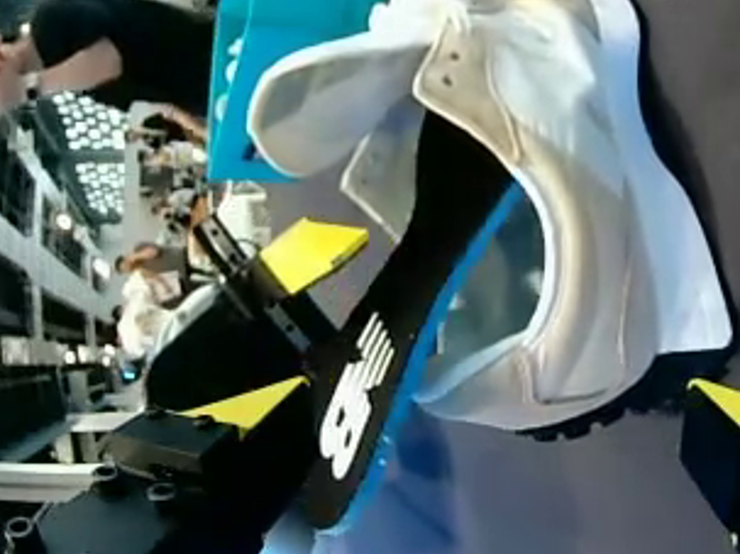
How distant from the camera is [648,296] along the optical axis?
0.164 meters

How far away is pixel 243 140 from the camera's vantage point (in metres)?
0.606

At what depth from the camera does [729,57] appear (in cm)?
15.5

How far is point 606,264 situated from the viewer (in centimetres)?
15.6

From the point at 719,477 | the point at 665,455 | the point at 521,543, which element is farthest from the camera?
the point at 521,543

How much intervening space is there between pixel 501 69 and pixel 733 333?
0.143m

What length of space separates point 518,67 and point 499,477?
0.913ft

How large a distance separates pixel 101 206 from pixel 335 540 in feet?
24.142

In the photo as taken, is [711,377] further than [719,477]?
Yes

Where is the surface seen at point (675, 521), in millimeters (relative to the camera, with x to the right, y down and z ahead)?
(139, 128, 200)

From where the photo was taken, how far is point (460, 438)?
1.260ft

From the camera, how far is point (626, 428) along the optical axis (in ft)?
0.752

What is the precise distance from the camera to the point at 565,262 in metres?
0.154

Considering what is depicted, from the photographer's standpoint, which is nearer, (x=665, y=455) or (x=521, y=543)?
(x=665, y=455)

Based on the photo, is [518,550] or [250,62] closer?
[518,550]

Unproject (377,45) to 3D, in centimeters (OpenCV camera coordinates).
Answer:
(0.0, -8.4, 17.6)

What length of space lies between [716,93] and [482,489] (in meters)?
0.314

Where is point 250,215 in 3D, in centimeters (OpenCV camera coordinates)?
(-48.4, -22.8, 201.2)

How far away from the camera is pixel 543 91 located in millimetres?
171

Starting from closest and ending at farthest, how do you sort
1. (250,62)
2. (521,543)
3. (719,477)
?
1. (719,477)
2. (521,543)
3. (250,62)

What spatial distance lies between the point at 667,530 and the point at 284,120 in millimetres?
260

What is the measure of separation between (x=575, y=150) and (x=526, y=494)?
243 mm

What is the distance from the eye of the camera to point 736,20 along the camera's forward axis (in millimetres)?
148
